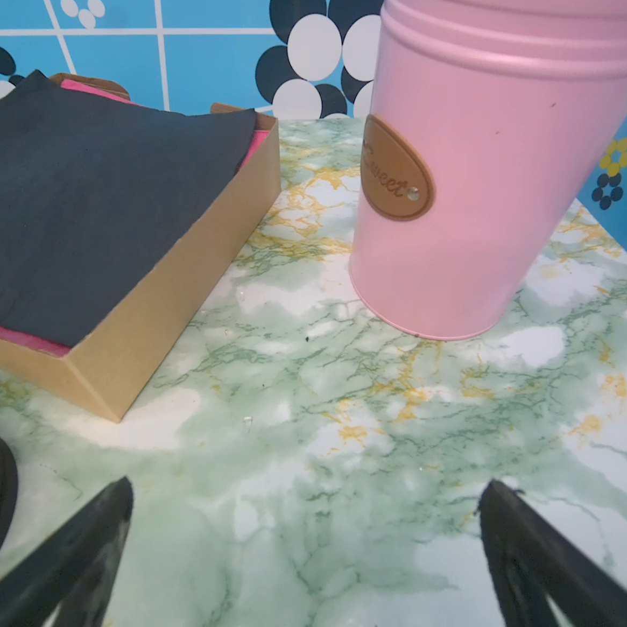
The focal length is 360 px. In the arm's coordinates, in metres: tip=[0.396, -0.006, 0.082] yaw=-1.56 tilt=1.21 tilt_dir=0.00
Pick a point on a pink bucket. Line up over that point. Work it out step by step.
Pink bucket: at (517, 67)
Spot straight below the gripper: (296, 552)
Error right in the picture ≈ 0.066 m
Error up in the picture ≈ 0.097 m
Picture right, in the arm's axes = (cos(yaw), sin(yaw)) = (cos(-1.56), sin(-1.56)) = (0.011, -1.000)
Picture up, in the arm's axes = (-sin(yaw), cos(yaw)) = (1.000, 0.011)
Move = error right × picture right + error up × picture up = 0.066 × (0.011, -1.000) + 0.097 × (1.000, 0.011) = (0.098, -0.065) m
New position = tip + move = (0.396, -0.006) + (0.098, -0.065) = (0.494, -0.071) m
Length of the move = √(0.098² + (-0.065)²) = 0.118 m
Lined up to begin with (within 0.02 m)? 0.118 ≥ 0.02, so no
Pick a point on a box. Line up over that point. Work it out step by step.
Box: at (100, 374)
Spot straight below the gripper: (296, 552)
Error right in the picture ≈ -0.084 m
Error up in the picture ≈ 0.054 m
Picture right, in the arm's axes = (cos(yaw), sin(yaw)) = (cos(-1.56), sin(-1.56)) = (0.011, -1.000)
Picture up, in the arm's axes = (-sin(yaw), cos(yaw)) = (1.000, 0.011)
Move = error right × picture right + error up × picture up = -0.084 × (0.011, -1.000) + 0.054 × (1.000, 0.011) = (0.053, 0.085) m
New position = tip + move = (0.396, -0.006) + (0.053, 0.085) = (0.449, 0.079) m
Length of the move = √(0.053² + 0.085²) = 0.100 m
Lined up to begin with (within 0.02 m)? 0.100 ≥ 0.02, so no
